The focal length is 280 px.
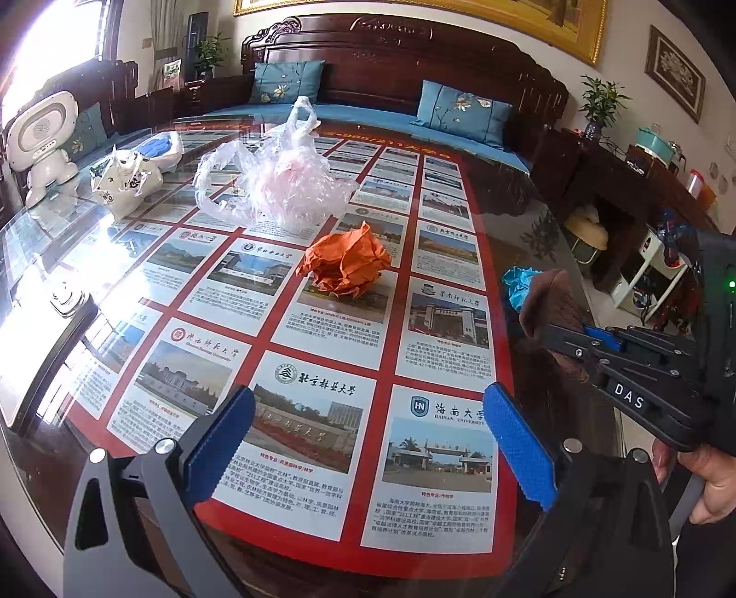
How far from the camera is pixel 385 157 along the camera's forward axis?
46.8 cm

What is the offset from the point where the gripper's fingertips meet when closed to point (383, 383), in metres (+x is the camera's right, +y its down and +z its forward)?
(0.009, 0.011, 0.036)

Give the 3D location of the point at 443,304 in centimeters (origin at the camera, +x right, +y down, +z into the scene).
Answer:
(5.9, -0.2, 22.1)

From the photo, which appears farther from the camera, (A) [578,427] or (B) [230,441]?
(A) [578,427]

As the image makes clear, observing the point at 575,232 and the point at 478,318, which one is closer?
the point at 478,318

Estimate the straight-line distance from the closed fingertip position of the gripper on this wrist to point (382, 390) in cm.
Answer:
3.7

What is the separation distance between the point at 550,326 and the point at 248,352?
205 mm

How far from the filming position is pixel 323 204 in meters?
0.23

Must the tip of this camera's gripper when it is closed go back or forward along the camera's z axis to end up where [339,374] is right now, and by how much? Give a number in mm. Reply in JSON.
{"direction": "forward", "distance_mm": 36}

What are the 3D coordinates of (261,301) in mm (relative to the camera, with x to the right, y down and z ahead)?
(-78, -4, 195)

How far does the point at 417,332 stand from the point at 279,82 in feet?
6.21

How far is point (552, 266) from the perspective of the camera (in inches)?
11.91

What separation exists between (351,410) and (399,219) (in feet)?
0.73

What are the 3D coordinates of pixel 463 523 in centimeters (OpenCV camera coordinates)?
(5.0, 11.5, 11.2)

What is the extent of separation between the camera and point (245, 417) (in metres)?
0.09

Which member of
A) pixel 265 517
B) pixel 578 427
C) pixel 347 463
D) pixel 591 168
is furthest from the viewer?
pixel 591 168

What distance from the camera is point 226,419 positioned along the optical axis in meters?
0.08

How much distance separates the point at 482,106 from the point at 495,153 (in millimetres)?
346

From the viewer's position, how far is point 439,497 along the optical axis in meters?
0.12

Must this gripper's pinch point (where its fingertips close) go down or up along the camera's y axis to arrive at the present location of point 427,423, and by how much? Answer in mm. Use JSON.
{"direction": "down", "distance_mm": 33}

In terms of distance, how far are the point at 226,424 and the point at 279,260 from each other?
170 mm

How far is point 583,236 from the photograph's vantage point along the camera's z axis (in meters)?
1.12

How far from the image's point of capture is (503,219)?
365 millimetres

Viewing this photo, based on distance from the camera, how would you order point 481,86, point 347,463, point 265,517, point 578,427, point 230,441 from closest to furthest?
point 230,441
point 265,517
point 347,463
point 578,427
point 481,86

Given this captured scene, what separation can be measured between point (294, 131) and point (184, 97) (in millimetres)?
1687

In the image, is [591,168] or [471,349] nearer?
[471,349]

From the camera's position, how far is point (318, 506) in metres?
0.11
